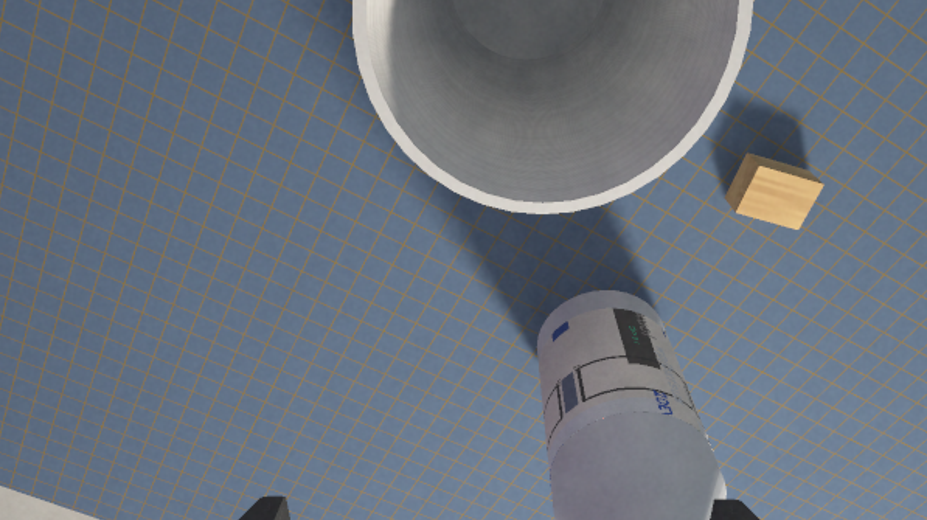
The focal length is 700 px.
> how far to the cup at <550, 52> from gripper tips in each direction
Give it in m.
right: 0.018 m, then up: 0.060 m, then forward: 0.159 m
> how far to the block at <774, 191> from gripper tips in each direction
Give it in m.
right: 0.104 m, then up: 0.011 m, then forward: 0.150 m
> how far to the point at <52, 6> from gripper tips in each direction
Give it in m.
left: 0.158 m, then up: 0.074 m, then forward: 0.160 m
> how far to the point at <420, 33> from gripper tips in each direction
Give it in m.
left: 0.023 m, then up: 0.074 m, then forward: 0.105 m
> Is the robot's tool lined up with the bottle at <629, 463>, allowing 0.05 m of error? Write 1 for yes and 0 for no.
0
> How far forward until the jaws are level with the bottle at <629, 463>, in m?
0.066 m
